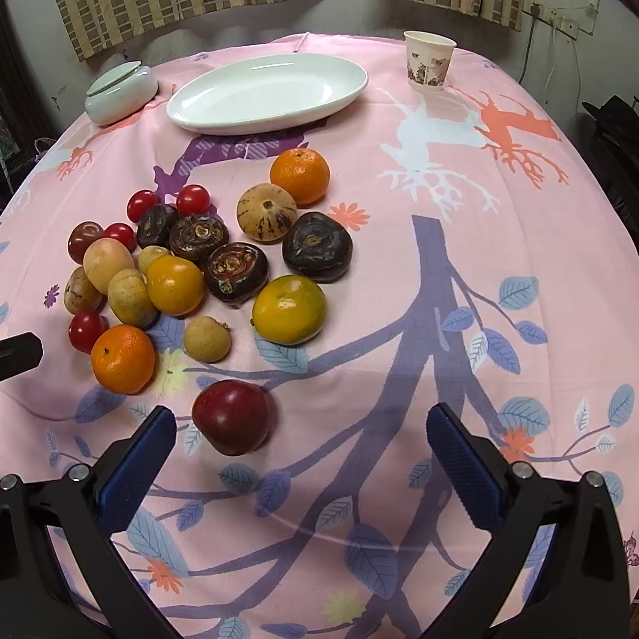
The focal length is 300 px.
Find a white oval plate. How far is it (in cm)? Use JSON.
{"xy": [263, 94], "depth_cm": 31.6}
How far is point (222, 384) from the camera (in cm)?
14.9
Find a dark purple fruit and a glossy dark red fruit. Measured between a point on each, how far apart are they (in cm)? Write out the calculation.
Dark purple fruit: at (318, 247), depth ≈ 18.6 cm
Glossy dark red fruit: at (231, 411), depth ≈ 13.9 cm
Gap across the image ≈ 10.1 cm
Depth gap = 18.6 − 13.9 = 4.7 cm
Distance = √(gap across the image² + depth gap²) = √(10.1² + 4.7²) = 11.1 cm
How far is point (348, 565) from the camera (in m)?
0.12
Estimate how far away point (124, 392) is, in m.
0.16
